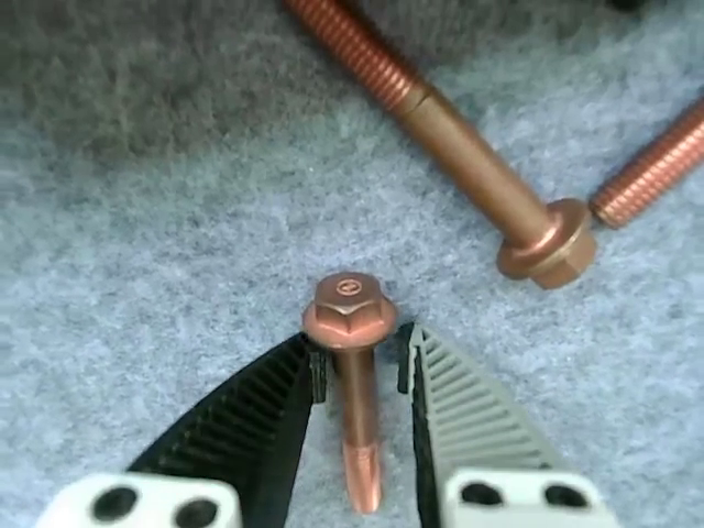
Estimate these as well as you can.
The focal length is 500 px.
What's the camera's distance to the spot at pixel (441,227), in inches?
4.0 inches
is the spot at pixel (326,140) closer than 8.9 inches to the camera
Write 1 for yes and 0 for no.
1
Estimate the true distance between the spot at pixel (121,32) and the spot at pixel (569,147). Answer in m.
0.083 metres
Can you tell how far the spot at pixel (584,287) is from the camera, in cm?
10.8 centimetres
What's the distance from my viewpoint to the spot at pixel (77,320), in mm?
113 millimetres
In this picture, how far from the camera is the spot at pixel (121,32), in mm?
86 millimetres
